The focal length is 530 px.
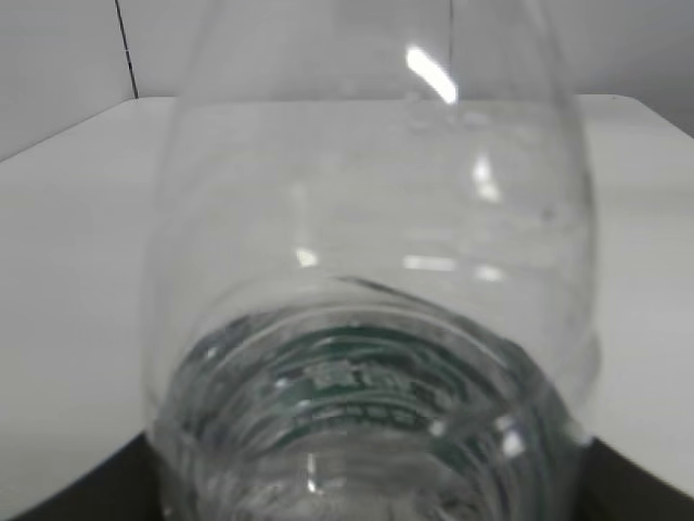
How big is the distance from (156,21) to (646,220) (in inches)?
23.12

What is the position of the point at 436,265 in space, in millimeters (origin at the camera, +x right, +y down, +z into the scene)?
(50, 13, 297)

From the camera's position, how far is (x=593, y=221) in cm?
33.4

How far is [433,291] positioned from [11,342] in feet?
0.656

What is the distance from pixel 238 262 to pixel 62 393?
0.370 feet

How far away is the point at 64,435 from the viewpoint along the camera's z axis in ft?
0.642

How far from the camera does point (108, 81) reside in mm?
635

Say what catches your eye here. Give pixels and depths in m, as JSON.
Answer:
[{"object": "bottle", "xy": [369, 282], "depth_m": 0.281}]

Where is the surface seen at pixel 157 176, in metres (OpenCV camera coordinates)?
(-0.147, -0.051, 0.415)

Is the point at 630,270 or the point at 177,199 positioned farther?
the point at 177,199

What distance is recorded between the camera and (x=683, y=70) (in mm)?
610

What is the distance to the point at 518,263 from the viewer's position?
0.296m

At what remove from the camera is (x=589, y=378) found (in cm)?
21.3

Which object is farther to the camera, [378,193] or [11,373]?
[378,193]

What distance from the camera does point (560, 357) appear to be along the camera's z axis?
22.7cm

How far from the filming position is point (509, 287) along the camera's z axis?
275 mm

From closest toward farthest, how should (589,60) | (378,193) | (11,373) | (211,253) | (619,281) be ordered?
(11,373) → (619,281) → (211,253) → (378,193) → (589,60)

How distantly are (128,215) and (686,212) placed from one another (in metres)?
0.365
